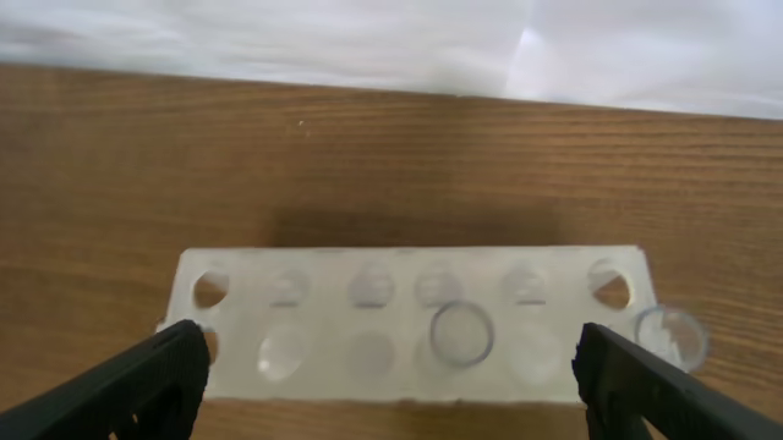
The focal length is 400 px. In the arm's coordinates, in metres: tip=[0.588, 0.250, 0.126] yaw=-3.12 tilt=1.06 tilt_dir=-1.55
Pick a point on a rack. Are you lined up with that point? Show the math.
Rack: pixel (326, 320)
Going straight down, the gripper lands at: (402, 367)
Error right in the picture ≈ -0.028 m
Error up in the picture ≈ 0.016 m
Picture right, in the arm's axes = (cos(yaw), sin(yaw)) = (cos(-3.12), sin(-3.12)) = (-1.000, -0.022)
Picture up, in the arm's axes = (-sin(yaw), cos(yaw)) = (0.022, -1.000)
Move = error right × picture right + error up × picture up = -0.028 × (-1.000, -0.022) + 0.016 × (0.022, -1.000) = (0.028, -0.015) m
Goal = tip + move = (0.588, 0.250) + (0.028, -0.015) = (0.616, 0.235) m
Distance to move = √(0.028² + (-0.015)²) = 0.032 m
Lined up (within 0.02 m)? 0.032 ≥ 0.02, so no
